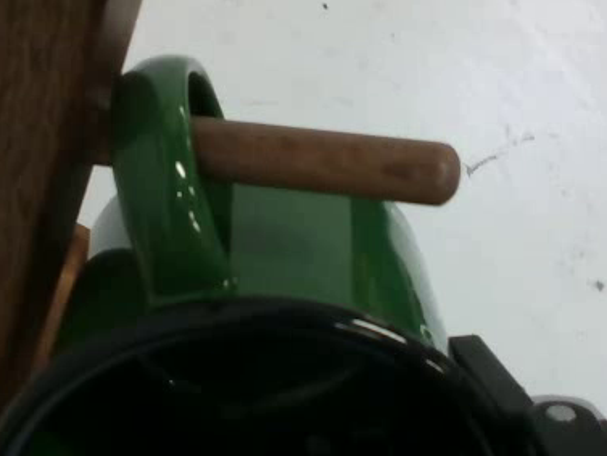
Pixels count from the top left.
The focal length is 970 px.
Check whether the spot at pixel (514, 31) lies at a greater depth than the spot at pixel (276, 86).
Yes.

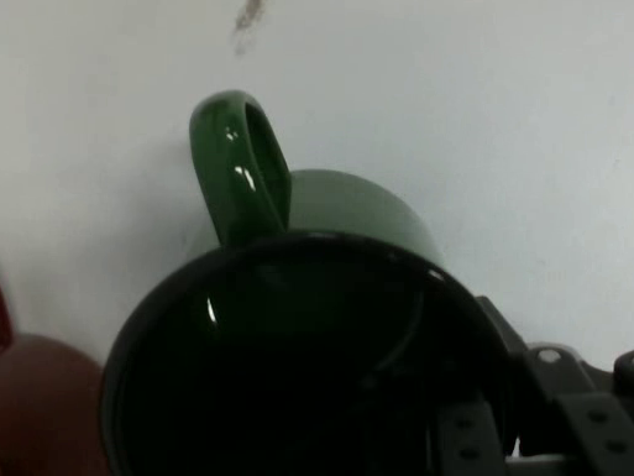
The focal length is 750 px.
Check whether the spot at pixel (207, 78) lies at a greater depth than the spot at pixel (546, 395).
Yes.

